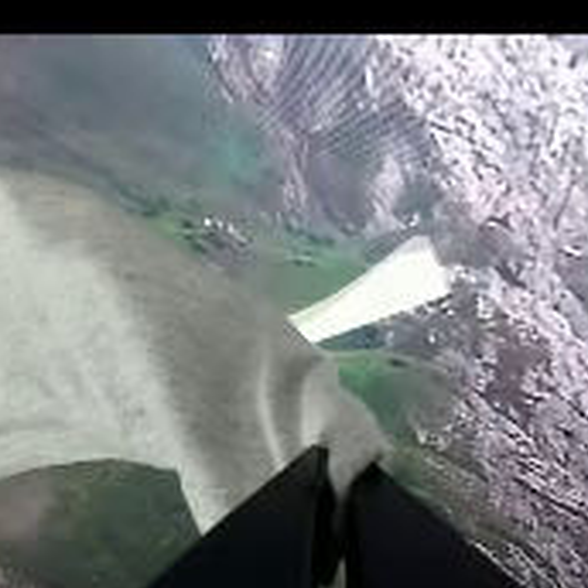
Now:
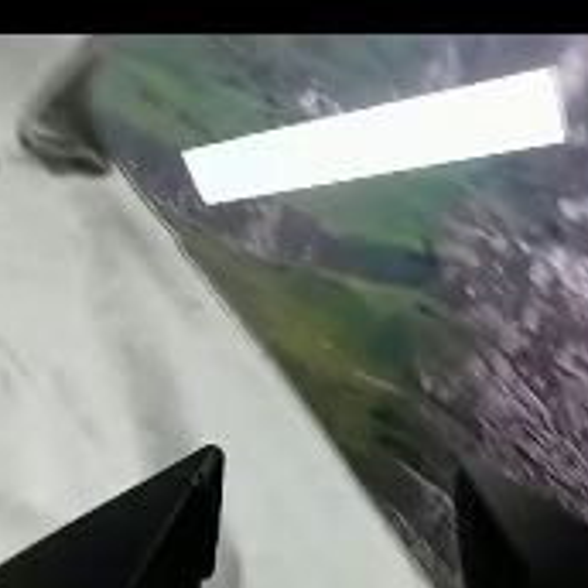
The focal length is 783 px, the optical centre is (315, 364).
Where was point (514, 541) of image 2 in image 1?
on the gripper
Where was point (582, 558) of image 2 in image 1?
on the gripper
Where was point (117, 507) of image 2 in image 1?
on the gripper
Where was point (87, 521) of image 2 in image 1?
on the gripper
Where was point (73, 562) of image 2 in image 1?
on the gripper
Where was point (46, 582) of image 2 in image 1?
on the gripper
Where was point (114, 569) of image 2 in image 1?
on the gripper
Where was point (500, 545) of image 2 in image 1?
on the gripper
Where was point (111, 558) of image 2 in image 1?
on the gripper
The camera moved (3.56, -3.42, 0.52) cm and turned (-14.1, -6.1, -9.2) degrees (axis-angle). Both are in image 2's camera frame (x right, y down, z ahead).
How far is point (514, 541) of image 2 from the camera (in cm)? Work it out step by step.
Same point in image 1: it moves with the camera, so can't triangulate
Estimated depth ≈ 16.3 cm
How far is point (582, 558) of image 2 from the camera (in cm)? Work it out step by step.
Same point in image 1: it moves with the camera, so can't triangulate
Estimated depth ≈ 14.0 cm
